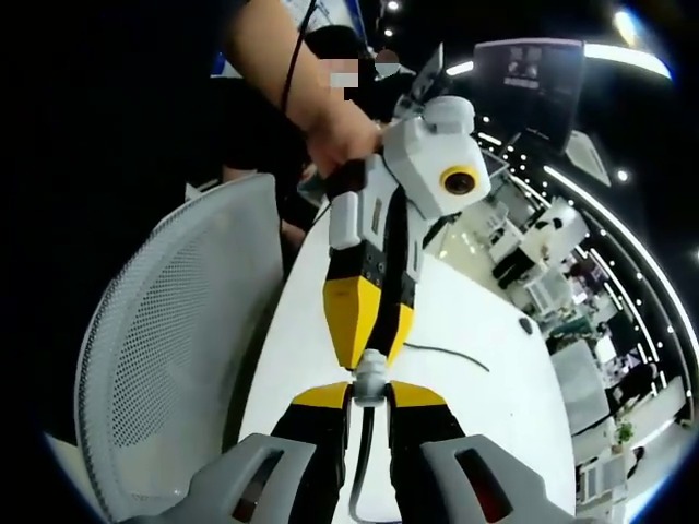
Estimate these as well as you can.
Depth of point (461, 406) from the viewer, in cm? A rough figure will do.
38

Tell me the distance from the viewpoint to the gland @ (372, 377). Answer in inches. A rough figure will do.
4

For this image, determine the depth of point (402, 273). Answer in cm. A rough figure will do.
15

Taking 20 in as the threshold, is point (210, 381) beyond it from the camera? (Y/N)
N.

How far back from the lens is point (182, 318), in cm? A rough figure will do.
18

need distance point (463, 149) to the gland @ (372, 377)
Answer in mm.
144

